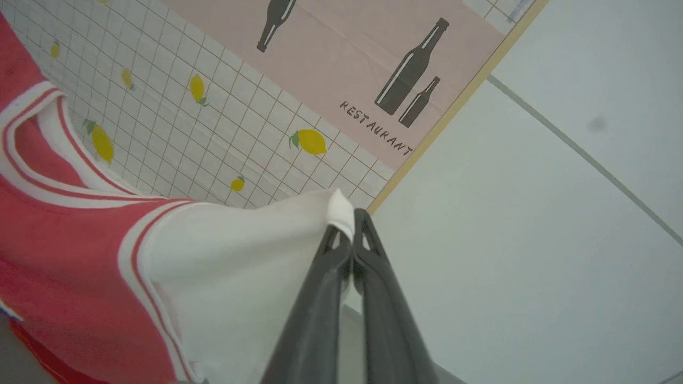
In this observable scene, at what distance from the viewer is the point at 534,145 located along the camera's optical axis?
64.6 cm

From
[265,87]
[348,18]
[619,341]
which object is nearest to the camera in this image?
[348,18]

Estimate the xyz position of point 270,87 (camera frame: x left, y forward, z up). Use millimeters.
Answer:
(148, 548, 216)

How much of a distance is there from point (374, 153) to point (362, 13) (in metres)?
0.258

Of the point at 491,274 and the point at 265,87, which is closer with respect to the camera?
the point at 265,87

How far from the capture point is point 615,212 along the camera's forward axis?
0.658 m

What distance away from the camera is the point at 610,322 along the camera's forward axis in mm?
758

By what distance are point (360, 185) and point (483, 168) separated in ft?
1.160

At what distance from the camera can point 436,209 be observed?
2.458 ft

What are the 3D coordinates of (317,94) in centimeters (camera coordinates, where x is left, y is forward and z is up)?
(4.8, 53.4, 19.7)

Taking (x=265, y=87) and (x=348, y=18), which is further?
(x=265, y=87)

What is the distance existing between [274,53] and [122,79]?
40.2cm

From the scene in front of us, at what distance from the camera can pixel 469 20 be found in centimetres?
44.1

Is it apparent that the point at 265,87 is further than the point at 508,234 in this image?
No

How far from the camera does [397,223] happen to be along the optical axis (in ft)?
2.586

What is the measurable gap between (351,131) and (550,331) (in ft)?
2.956

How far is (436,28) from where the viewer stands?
1.492 feet

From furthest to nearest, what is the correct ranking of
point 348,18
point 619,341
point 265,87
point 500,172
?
point 619,341, point 500,172, point 265,87, point 348,18

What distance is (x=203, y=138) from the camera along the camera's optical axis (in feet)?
2.034

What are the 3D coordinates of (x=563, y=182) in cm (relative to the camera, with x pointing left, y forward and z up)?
(-57.4, 66.1, 2.0)

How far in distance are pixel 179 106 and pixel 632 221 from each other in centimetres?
118.4

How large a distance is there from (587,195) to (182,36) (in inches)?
41.04

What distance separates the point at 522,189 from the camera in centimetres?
68.7
